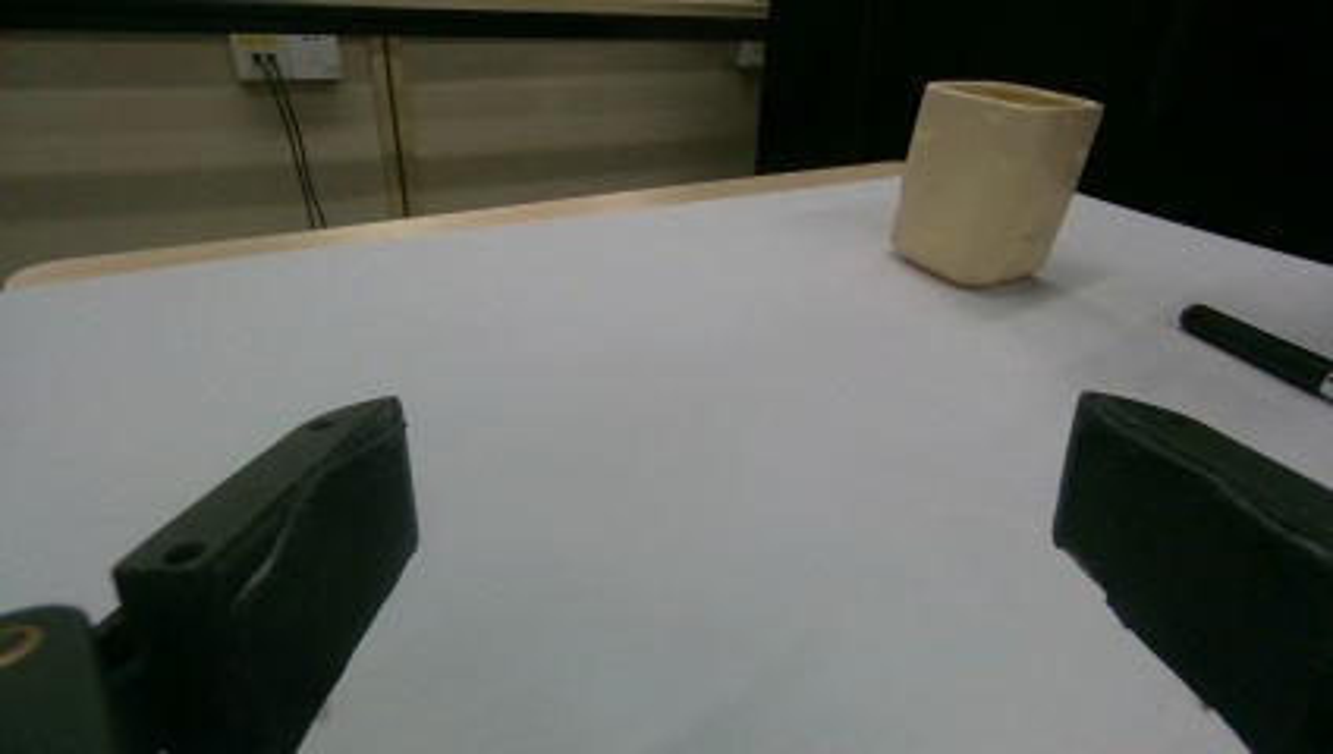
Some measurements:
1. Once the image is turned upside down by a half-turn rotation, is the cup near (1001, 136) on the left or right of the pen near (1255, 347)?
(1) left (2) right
2
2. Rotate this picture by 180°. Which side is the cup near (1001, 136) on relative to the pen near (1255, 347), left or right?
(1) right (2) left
1
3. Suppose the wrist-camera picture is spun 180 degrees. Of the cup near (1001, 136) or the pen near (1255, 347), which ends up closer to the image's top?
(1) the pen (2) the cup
1
